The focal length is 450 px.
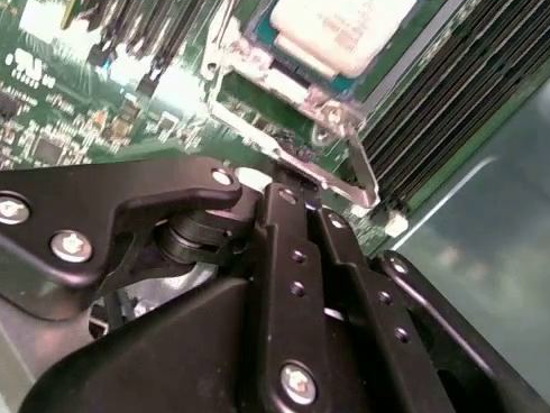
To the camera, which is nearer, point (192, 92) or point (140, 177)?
point (140, 177)

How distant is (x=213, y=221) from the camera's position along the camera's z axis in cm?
11.6

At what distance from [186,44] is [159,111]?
1.26 inches

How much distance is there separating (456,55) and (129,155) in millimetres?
145

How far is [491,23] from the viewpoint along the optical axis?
0.571 ft

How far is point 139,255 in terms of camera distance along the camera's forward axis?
0.103 meters

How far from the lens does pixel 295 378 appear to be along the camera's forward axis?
0.208ft

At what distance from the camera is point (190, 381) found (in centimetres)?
6.3

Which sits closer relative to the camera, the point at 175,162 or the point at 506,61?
the point at 175,162

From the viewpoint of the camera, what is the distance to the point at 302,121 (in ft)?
0.639

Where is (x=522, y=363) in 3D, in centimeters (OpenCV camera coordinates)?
(7.8, 4.9, 14.5)

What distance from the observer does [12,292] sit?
66 millimetres

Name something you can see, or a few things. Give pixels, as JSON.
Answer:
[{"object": "thin metal lever", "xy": [322, 174]}]

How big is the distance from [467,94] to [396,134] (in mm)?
32

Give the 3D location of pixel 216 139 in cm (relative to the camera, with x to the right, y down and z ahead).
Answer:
(-2.6, -3.0, 19.7)

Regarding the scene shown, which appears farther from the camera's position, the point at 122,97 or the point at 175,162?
the point at 122,97

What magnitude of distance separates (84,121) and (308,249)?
0.446 ft

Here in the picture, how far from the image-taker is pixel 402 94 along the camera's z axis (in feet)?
0.617
